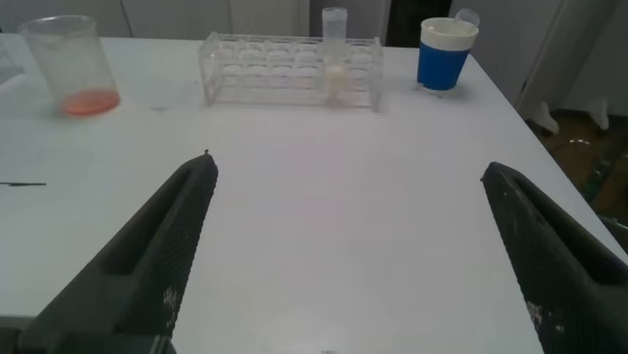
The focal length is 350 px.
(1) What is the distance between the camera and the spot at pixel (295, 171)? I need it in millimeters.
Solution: 381mm
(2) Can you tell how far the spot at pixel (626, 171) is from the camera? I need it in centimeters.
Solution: 148.5cm
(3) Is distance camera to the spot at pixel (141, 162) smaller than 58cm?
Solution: yes
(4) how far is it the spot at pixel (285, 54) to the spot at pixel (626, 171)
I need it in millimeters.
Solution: 1721mm
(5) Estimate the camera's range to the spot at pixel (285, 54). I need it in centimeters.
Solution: 49.3cm
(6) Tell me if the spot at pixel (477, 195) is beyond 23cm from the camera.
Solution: yes
